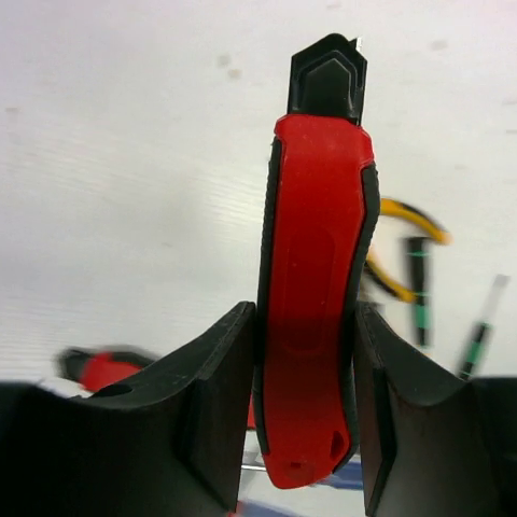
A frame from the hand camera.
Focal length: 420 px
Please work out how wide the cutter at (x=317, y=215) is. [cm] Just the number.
3.1
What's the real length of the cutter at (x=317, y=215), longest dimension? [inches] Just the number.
6.2
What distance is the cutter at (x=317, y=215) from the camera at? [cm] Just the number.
12.1
